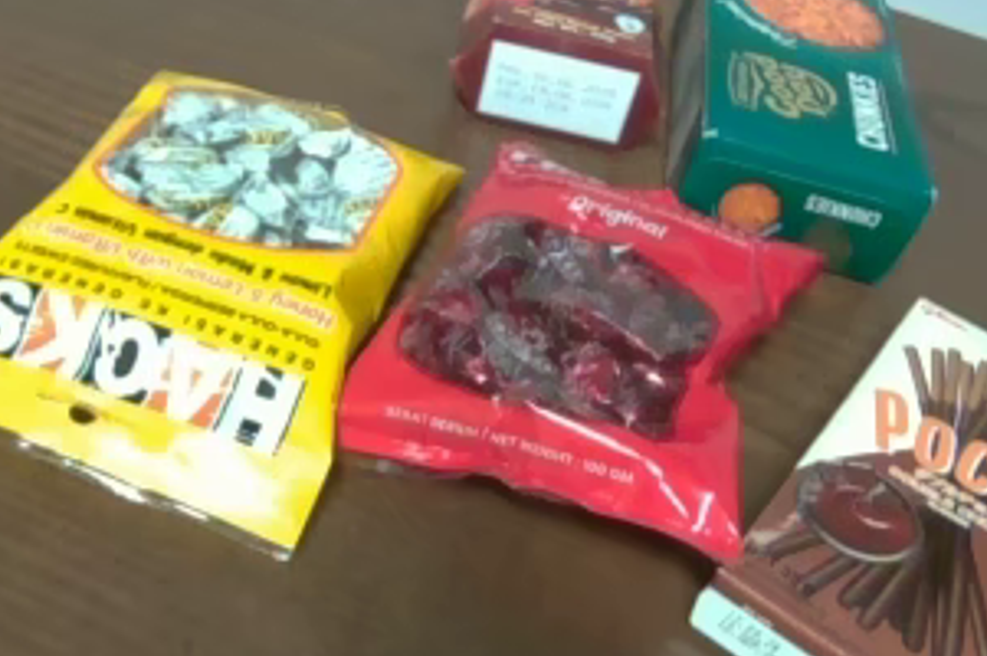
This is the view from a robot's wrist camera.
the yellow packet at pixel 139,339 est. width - 9.8 cm.
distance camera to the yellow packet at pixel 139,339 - 27.1 cm.
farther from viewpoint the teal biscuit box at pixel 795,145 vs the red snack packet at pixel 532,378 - The teal biscuit box.
